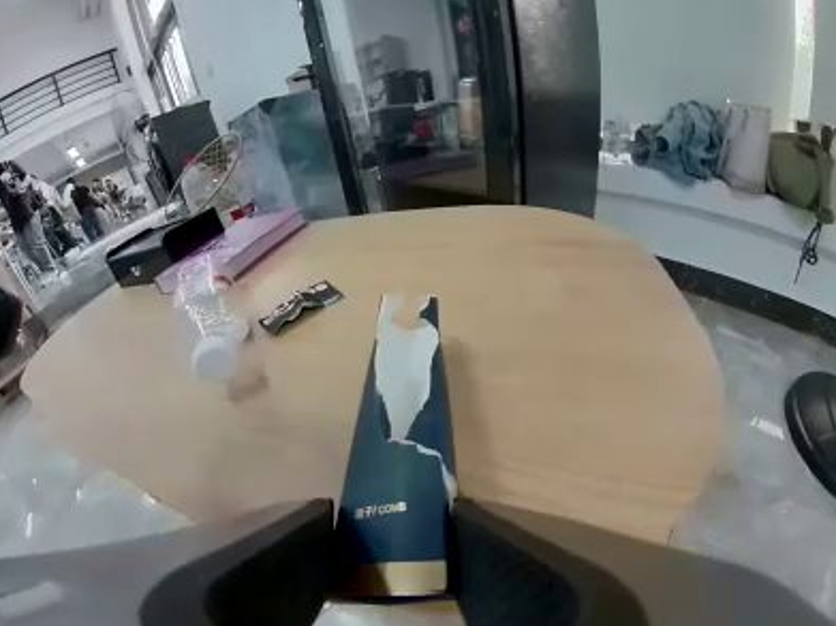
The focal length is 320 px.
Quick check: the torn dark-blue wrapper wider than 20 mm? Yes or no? Yes.
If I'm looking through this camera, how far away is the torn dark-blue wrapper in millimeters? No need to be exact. 99 mm.
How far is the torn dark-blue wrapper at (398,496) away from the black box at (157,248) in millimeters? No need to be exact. 593 mm.
